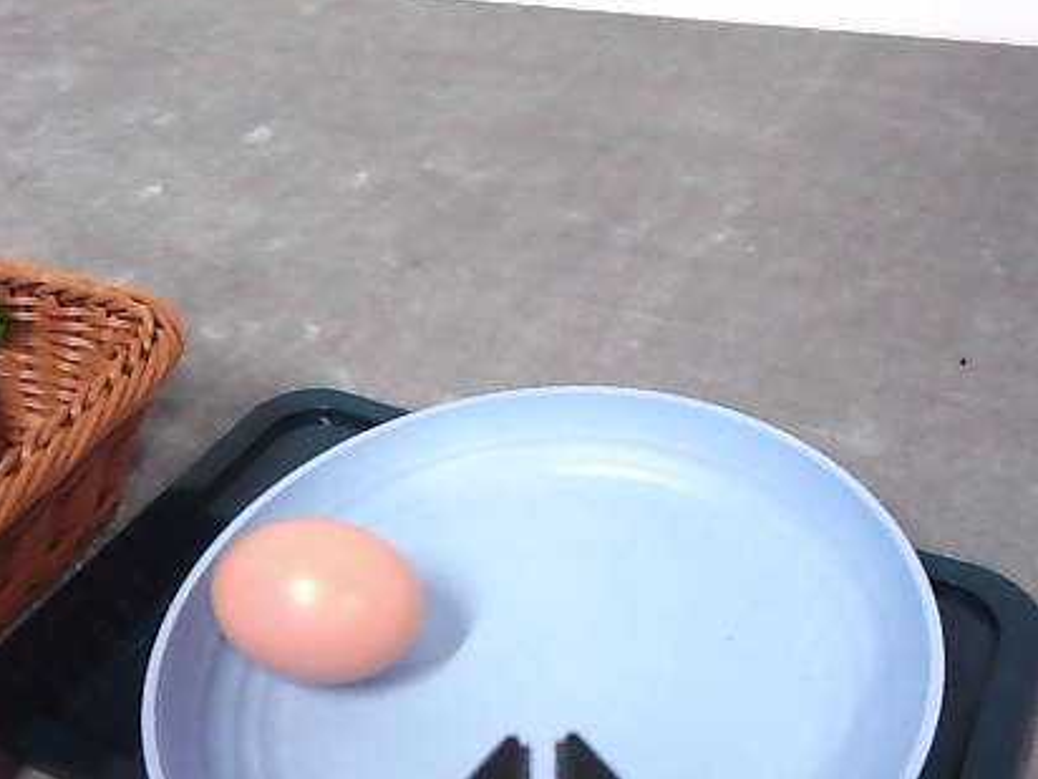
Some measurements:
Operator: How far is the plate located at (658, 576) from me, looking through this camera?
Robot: About 329 mm
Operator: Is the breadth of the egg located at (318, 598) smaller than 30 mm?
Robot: No
